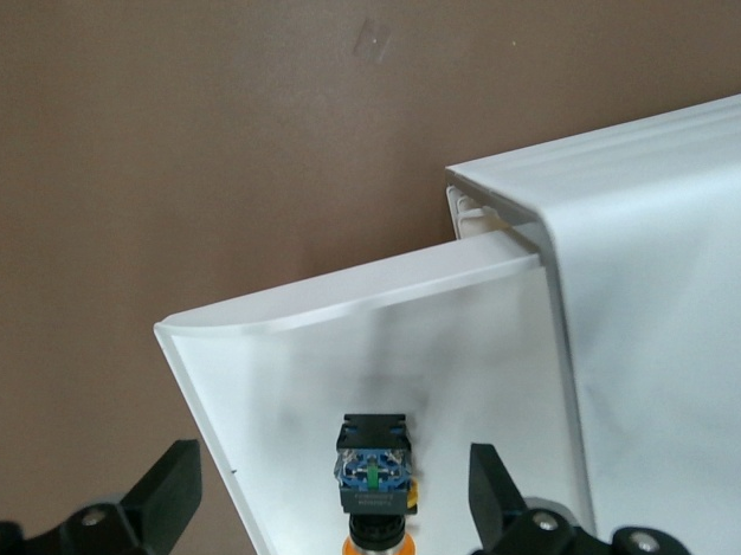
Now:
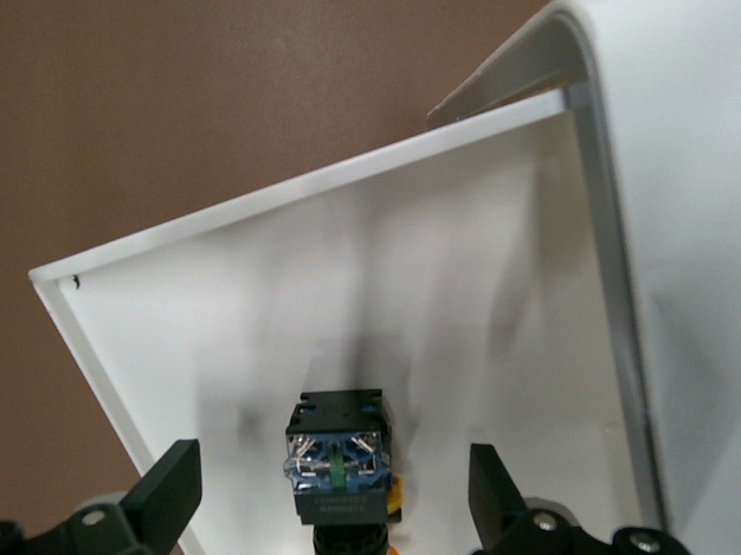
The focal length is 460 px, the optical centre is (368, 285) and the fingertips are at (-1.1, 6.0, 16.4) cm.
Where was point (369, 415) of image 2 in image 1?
[397, 436]
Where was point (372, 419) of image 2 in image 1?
[399, 439]
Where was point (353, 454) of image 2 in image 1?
[385, 464]
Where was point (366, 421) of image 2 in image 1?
[395, 441]
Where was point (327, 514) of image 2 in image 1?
[363, 506]
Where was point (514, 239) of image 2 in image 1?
[504, 319]
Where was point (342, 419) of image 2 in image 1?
[377, 438]
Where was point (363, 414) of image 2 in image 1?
[393, 435]
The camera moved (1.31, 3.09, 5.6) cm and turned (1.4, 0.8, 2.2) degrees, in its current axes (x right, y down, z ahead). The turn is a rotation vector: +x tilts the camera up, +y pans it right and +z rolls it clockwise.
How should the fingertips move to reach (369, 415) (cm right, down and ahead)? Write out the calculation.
Same point in image 1: (397, 436)
Lens distortion: small
With the camera's turn undone = (397, 436) rotated by (-1.4, -0.8, -2.2) degrees = (397, 447)
Parallax in y = 447 - 415 = 32 px
Pixels from centre = 447 - 285 = 162 px
Depth = (focal length × move down - pixels from centre × move ahead) / parallax = (460 × 3.09 - 162 × 5.6) / 32 = (1421.4 - 907.2) / 32 = 514.2 / 32 = 16.1 cm
Right of the camera = (x - centre x) × depth / focal length = (369 - 368) × 16.1 / 460 = 0.0 cm
Down from the camera = (y - centre y) × depth / focal length = (415 - 285) × 16.1 / 460 = 4.5 cm
From the fingertips = (right, down, depth) - fingertips = (0.0, 4.5, 16.1) - (-1.1, 6.0, 16.4) = (1.1, -1.5, -0.3) cm
Would closing now pinch that exact spot? maybe
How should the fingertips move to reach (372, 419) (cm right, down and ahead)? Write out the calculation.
Same point in image 1: (399, 439)
Lens distortion: small
With the camera's turn undone = (399, 439) rotated by (-1.4, -0.8, -2.2) degrees = (399, 450)
Parallax in y = 450 - 419 = 31 px
Pixels from centre = 450 - 285 = 165 px
Depth = (focal length × move down - pixels from centre × move ahead) / parallax = (460 × 3.09 - 165 × 5.6) / 31 = (1421.4 - 924) / 31 = 497.4 / 31 = 16.0 cm
Right of the camera = (x - centre x) × depth / focal length = (372 - 368) × 16.0 / 460 = 0.1 cm
Down from the camera = (y - centre y) × depth / focal length = (419 - 285) × 16.0 / 460 = 4.7 cm
From the fingertips = (right, down, depth) - fingertips = (0.1, 4.7, 16.0) - (-1.1, 6.0, 16.4) = (1.2, -1.3, -0.4) cm
Would closing now pinch that exact spot? maybe
